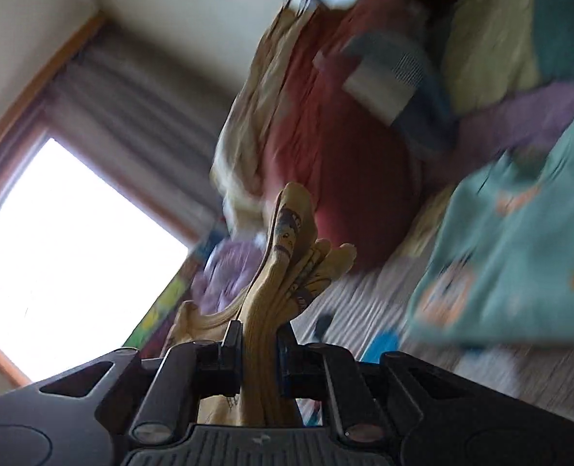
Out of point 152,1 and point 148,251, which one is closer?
point 152,1

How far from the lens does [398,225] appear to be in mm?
545

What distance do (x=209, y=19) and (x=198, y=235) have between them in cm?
113.5

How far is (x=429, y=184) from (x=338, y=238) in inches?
6.67

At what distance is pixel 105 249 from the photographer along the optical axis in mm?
1931

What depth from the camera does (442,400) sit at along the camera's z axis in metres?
0.06

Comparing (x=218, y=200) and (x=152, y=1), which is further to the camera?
(x=218, y=200)

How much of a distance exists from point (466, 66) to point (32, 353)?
98.51 inches

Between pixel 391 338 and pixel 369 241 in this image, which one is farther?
pixel 369 241

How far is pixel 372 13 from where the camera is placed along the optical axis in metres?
0.51

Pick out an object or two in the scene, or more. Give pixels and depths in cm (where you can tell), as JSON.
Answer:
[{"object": "bright window", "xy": [69, 265]}, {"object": "red cushion", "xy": [340, 169], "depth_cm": 55.7}, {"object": "teal printed garment", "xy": [525, 246], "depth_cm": 18.4}, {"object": "colourful bedspread", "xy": [554, 14]}]

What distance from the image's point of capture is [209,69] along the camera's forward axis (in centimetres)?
178.7

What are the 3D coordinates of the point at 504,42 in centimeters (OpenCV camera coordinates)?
(25.1, -21.7, 31.5)

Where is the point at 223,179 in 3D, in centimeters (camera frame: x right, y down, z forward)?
(-12.9, -10.9, 72.6)

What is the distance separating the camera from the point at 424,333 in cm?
25.0

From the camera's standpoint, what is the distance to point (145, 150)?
6.170ft

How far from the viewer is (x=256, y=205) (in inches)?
27.51

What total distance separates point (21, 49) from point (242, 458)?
2500 millimetres
